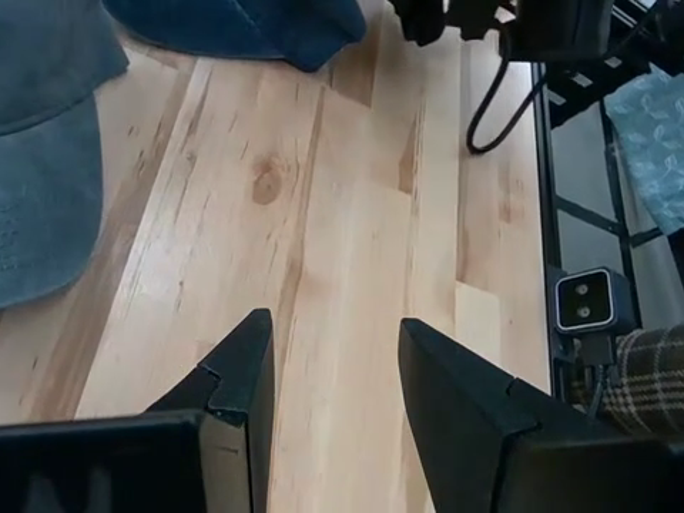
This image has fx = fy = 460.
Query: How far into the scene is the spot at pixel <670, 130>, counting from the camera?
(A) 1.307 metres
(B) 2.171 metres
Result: (B)
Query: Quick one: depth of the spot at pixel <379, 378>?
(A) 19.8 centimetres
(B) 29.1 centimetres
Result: (B)
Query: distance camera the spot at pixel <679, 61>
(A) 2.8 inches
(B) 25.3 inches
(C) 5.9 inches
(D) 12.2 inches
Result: (B)
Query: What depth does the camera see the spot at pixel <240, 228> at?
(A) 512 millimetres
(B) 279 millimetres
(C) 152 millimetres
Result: (B)
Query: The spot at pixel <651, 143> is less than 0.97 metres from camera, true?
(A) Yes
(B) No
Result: (B)
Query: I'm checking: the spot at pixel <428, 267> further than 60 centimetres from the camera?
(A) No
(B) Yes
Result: (A)
